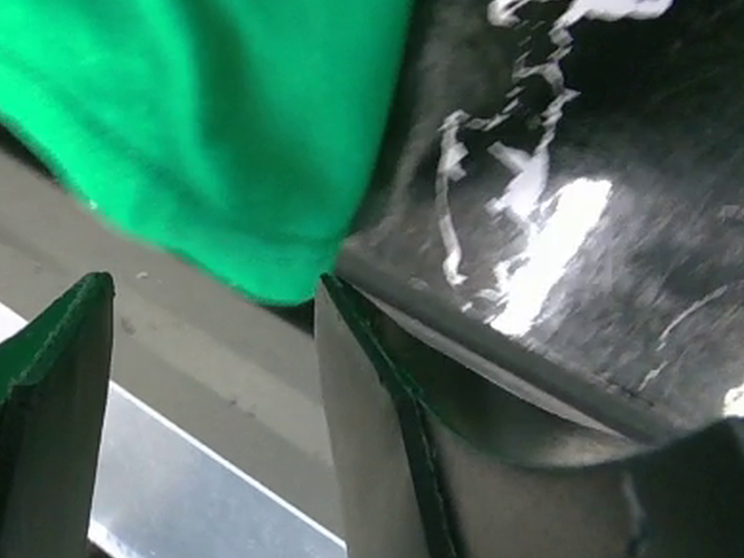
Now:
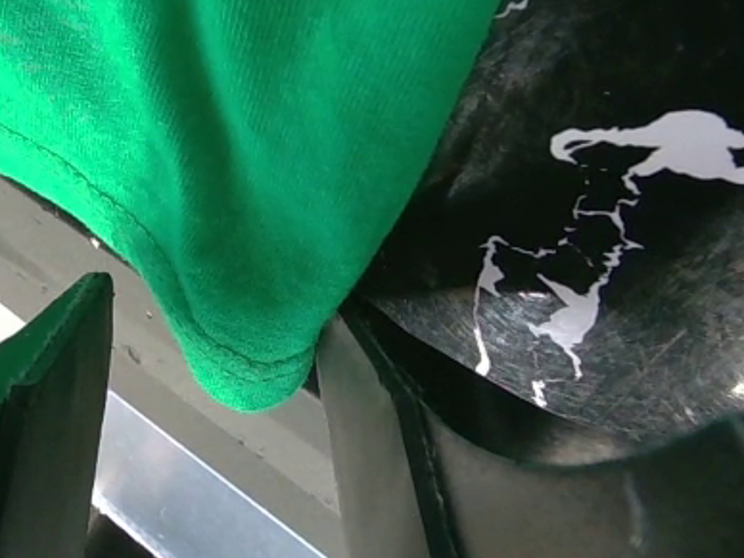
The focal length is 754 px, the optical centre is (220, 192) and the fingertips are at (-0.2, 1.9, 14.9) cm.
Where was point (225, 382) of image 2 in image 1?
[240, 267]
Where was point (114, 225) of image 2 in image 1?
[113, 156]
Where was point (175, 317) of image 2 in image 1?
[183, 218]
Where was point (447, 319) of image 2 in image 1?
[420, 216]
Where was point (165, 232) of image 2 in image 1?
[168, 142]
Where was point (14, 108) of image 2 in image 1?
[22, 36]
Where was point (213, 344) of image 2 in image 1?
[227, 229]
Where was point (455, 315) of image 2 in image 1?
[426, 210]
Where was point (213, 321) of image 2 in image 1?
[226, 202]
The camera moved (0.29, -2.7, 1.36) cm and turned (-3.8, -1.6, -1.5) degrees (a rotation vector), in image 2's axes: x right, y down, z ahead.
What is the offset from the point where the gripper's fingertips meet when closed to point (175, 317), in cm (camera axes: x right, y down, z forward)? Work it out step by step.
Same point in image 1: (183, 218)
Lens distortion: small
Without the rotation = (183, 218) rotated by (3.8, 1.6, 1.5) degrees = (204, 167)
Disparity in y = 167 - 317 = -150 px
Pixels from centre = 167 - 192 = -25 px
Depth = (focal length * move down - pixels from centre * move ahead) / disparity = (754 * (-2.7) - (-25) * 1.36) / (-150) = (-2035.8 - (-34)) / (-150) = -2001.8 / (-150) = 13.3 cm
Right of the camera = (x - centre x) * depth / focal length = (175 - 220) * 13.3 / 754 = -0.8 cm
Down from the camera = (y - centre y) * depth / focal length = (317 - 192) * 13.3 / 754 = 2.2 cm
Offset = (right, down, depth) - fingertips = (-0.8, 2.2, 13.3) - (-0.2, 1.9, 14.9) = (-0.6, 0.3, -1.6) cm
Between the fingers? yes
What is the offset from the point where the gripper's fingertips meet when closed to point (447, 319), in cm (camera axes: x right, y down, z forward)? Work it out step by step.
Same point in image 1: (420, 216)
Lens distortion: small
Without the rotation = (420, 216) rotated by (3.8, 1.6, 1.5) degrees = (443, 172)
Disparity in y = 172 - 319 = -147 px
Pixels from centre = 172 - 192 = -20 px
Depth = (focal length * move down - pixels from centre * move ahead) / disparity = (754 * (-2.7) - (-20) * 1.36) / (-147) = (-2035.8 - (-27.2)) / (-147) = -2008.6 / (-147) = 13.7 cm
Right of the camera = (x - centre x) * depth / focal length = (447 - 220) * 13.7 / 754 = 4.1 cm
Down from the camera = (y - centre y) * depth / focal length = (319 - 192) * 13.7 / 754 = 2.3 cm
Offset = (right, down, depth) - fingertips = (4.1, 2.3, 13.7) - (-0.2, 1.9, 14.9) = (4.3, 0.4, -1.2) cm
Between the fingers? maybe
